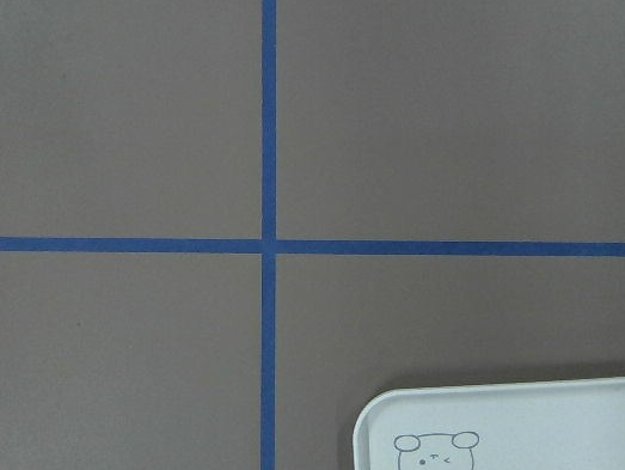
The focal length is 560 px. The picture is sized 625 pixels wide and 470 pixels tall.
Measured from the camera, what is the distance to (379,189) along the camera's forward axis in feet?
1.286

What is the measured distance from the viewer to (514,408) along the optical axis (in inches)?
15.51

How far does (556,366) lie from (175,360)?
270 millimetres

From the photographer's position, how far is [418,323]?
1.295 ft

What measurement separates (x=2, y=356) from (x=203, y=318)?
0.472ft

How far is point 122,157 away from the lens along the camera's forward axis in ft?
1.289

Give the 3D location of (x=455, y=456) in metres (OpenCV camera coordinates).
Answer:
(0.102, 0.156, 0.396)

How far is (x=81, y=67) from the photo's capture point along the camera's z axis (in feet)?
1.283

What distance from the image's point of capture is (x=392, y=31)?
388 mm

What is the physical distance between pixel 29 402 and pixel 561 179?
0.408 meters

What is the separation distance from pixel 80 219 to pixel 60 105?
0.266 ft

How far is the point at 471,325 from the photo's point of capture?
1.294ft

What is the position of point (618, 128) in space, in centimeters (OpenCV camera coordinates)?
(21.8, -7.6, 38.8)

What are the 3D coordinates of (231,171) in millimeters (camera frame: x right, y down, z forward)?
(-57, -45, 392)

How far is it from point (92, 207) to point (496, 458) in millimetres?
336

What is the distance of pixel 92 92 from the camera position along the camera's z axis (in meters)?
0.391

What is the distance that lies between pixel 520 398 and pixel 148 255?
0.282 m

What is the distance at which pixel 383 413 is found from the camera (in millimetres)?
395
